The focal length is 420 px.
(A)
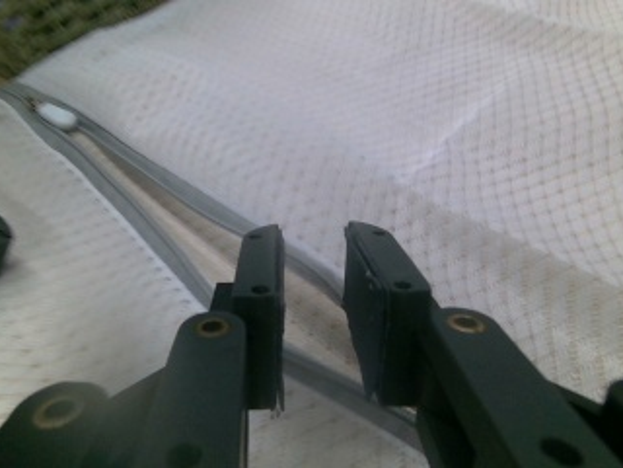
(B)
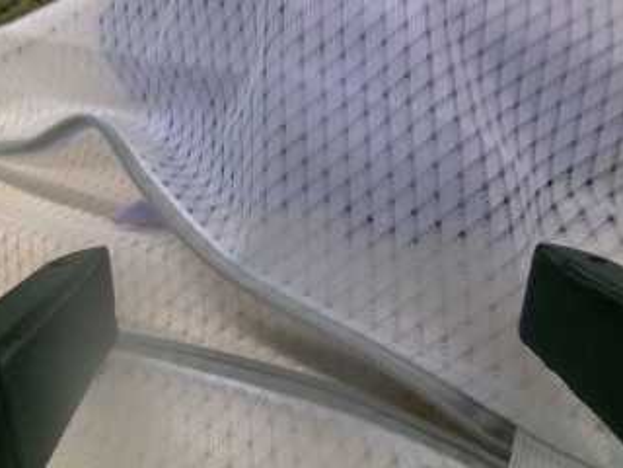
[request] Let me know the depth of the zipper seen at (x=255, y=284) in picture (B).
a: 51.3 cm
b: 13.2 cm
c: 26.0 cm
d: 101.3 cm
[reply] b
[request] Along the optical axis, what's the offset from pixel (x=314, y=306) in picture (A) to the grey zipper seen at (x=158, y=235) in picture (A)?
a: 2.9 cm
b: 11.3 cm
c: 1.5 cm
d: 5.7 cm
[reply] a
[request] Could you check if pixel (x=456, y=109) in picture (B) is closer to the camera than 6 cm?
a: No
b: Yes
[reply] a
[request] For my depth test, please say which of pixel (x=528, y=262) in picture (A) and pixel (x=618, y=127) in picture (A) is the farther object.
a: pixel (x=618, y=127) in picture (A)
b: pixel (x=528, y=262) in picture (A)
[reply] a
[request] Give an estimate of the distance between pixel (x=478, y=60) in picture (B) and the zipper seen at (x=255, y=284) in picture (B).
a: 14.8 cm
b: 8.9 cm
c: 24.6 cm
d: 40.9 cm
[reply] b
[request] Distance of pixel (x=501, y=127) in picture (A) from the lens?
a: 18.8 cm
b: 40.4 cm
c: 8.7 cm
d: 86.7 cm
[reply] a
